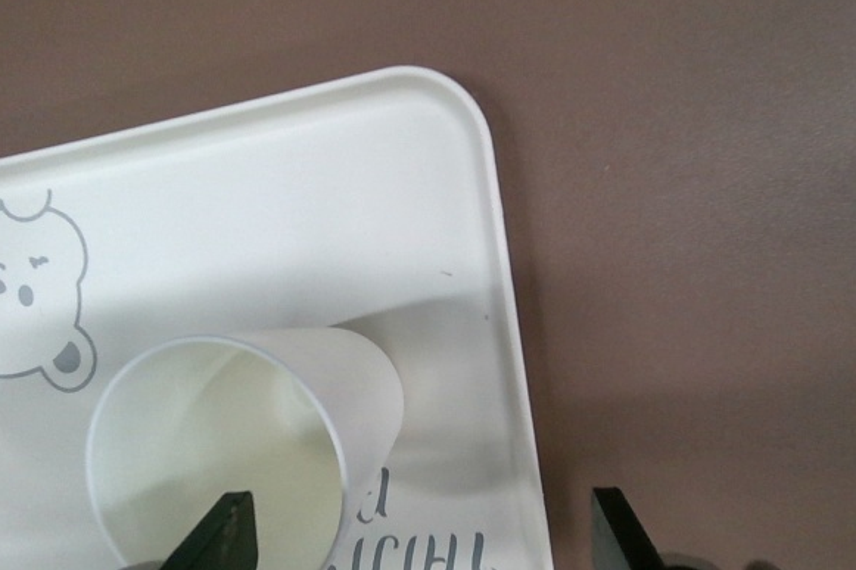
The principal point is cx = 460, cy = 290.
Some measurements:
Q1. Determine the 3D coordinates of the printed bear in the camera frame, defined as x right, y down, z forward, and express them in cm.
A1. -19.0, -1.7, 25.3

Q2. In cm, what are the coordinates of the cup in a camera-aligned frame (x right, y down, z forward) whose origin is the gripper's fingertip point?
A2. -6.1, -1.0, 6.5

